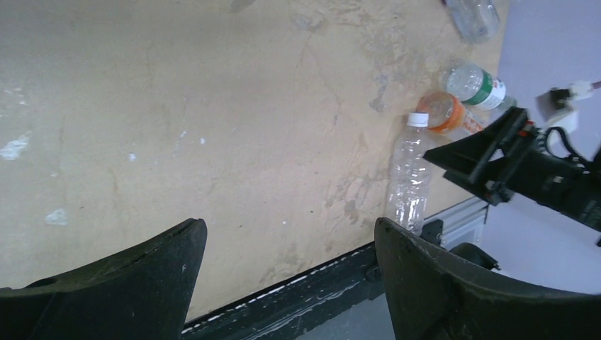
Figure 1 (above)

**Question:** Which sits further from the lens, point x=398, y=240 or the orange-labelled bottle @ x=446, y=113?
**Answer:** orange-labelled bottle @ x=446, y=113

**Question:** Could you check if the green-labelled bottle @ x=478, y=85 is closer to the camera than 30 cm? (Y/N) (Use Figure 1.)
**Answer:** N.

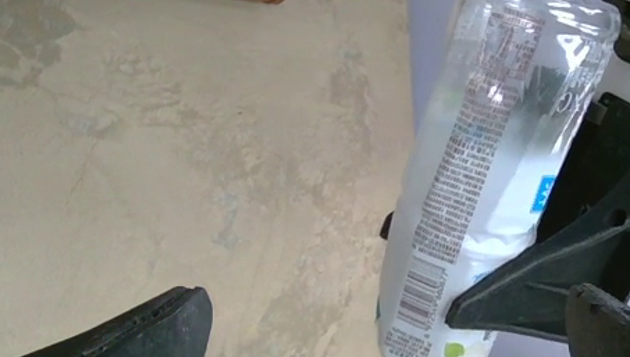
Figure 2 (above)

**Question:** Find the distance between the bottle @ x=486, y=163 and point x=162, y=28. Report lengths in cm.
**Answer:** 41.5

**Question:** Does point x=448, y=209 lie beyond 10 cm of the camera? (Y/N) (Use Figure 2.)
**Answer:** Y.

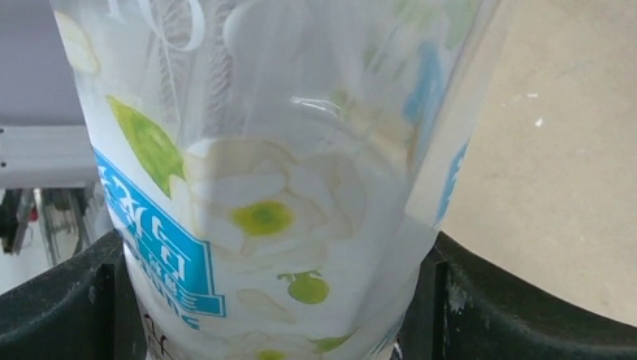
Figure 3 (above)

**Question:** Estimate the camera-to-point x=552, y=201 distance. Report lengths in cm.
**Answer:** 43.2

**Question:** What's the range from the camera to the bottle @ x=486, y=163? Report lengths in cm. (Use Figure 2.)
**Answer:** 21.8

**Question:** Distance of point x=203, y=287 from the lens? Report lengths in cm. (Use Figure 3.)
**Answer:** 8.7

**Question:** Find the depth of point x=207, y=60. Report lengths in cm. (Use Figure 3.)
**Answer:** 6.7

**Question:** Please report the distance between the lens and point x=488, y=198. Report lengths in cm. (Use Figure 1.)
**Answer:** 40.0

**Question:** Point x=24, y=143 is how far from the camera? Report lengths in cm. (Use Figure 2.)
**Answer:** 47.6

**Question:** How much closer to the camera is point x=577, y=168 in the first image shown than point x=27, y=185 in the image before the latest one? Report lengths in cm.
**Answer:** 14.2

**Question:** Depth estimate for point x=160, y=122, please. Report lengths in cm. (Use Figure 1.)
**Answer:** 31.1

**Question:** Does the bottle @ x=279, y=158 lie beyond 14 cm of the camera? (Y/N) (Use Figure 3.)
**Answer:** N.

